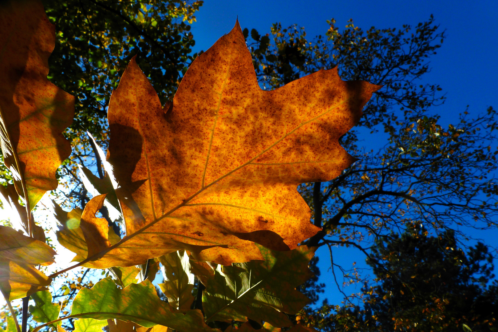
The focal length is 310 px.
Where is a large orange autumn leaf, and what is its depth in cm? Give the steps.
Location: (224, 158)
Edge pixels: (86, 261), (377, 86)
Apparent span = √((377 - 86)² + (261 - 86)²) = 340 px
Real span ≈ 16.0 cm
Distance from the camera = focal length · real span / apparent span = 310 · 16.0 / 340 = 14.6 cm
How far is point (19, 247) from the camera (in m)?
0.14
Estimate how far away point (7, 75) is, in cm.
13.3
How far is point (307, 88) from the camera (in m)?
0.14
